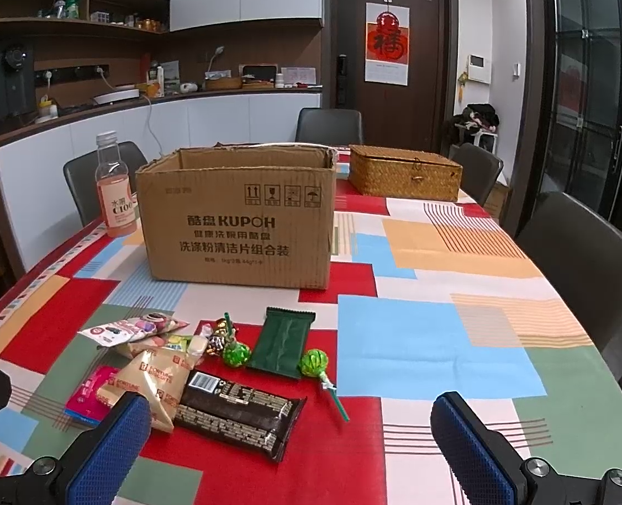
viewer distance to the wicker basket near (405, 180)	74 cm.
the black bar near (240, 418) / pixel (481, 115) distance	246 cm.
depth to the black bar near (240, 418)	23 cm.
farther from lens, pixel (217, 285) or pixel (145, 25)	Pixel (145, 25).
pixel (481, 115) depth value	204 cm.
